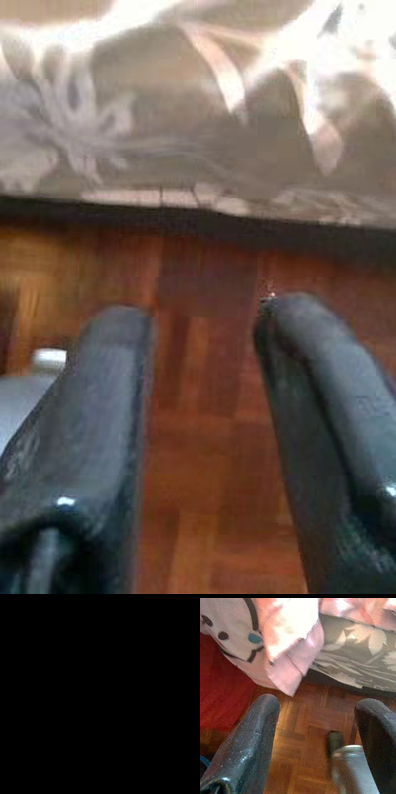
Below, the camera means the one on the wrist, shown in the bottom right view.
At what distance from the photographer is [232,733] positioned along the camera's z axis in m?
0.066

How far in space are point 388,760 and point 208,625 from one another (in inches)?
11.99

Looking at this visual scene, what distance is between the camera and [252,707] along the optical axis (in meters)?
0.085

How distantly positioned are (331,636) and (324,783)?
68.1 cm

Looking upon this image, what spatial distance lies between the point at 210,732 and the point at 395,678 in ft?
2.828

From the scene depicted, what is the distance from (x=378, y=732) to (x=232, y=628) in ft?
0.841

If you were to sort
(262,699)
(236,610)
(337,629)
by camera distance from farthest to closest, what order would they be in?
(337,629) → (236,610) → (262,699)

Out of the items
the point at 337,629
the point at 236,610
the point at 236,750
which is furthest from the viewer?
the point at 337,629

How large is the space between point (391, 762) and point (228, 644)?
0.966ft

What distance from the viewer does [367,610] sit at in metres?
0.221

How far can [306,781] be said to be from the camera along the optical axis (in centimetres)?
75.1

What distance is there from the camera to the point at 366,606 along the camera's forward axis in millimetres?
220

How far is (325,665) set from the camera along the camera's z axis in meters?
0.378

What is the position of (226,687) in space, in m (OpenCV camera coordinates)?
(-0.227, -0.027, 0.537)

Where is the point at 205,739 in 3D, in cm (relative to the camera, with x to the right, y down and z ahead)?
(-47.0, 22.4, 85.8)

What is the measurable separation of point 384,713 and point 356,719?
0.093 ft

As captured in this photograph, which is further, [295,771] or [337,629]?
[295,771]

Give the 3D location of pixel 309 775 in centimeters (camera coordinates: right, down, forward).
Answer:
(5.3, 36.6, 75.1)

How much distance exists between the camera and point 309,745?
2.501 ft

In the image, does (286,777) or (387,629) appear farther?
(286,777)

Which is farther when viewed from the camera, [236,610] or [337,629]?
[337,629]

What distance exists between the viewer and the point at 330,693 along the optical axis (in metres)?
0.764

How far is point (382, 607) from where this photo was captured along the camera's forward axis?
0.698 feet
